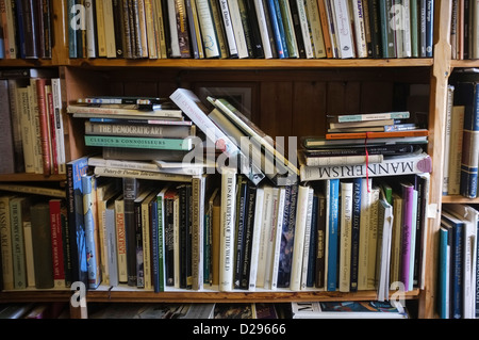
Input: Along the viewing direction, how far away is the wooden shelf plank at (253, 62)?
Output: Estimated at 1068 mm.
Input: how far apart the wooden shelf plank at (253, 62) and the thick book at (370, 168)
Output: 324 mm or so.
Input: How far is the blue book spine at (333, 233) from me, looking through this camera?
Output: Roughly 1096 mm.
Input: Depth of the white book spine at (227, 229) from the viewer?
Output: About 1083 mm.
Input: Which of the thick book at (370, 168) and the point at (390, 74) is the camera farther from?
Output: The point at (390, 74), it's more distant.
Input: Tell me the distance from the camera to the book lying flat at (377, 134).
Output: It's 1061 mm away.
